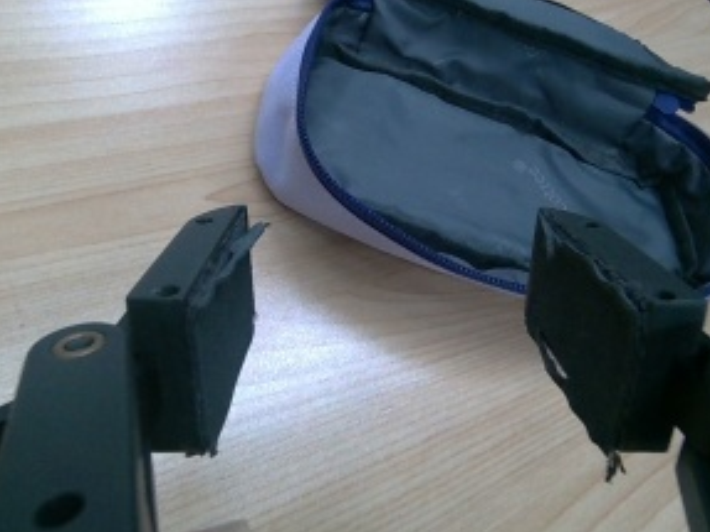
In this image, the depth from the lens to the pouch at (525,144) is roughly 10.6 inches.
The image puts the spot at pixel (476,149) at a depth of 10.0 inches.
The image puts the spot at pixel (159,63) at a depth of 9.0 inches.
